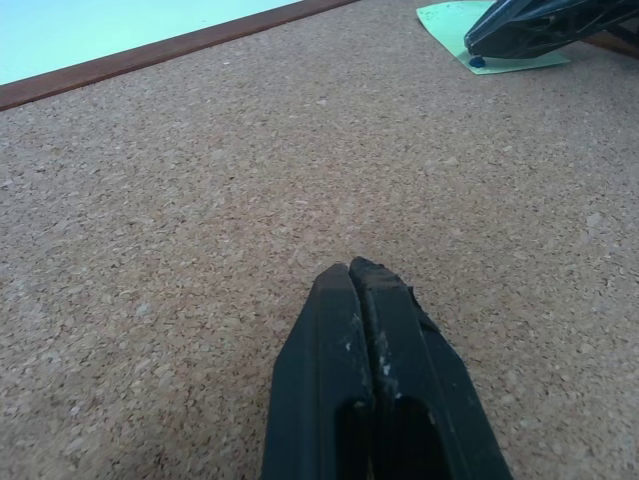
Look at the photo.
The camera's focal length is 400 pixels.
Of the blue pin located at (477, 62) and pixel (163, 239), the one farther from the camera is the blue pin located at (477, 62).
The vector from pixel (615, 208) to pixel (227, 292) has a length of 13.3 cm.
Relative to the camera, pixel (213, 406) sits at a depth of 8.8 cm.
